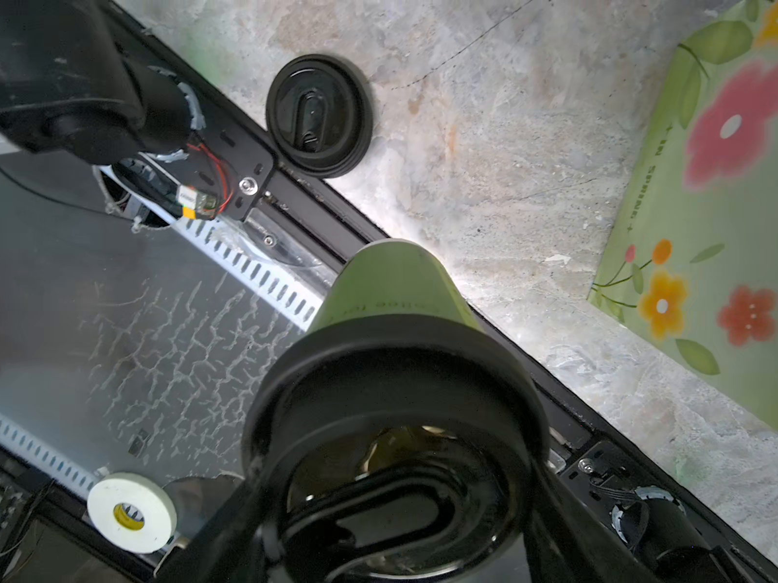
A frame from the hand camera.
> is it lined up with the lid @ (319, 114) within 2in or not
Nope
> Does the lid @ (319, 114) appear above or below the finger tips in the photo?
Above
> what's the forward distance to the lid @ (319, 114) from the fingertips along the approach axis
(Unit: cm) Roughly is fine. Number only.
23
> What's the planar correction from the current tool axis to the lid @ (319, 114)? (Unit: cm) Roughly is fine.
6 left / 9 up
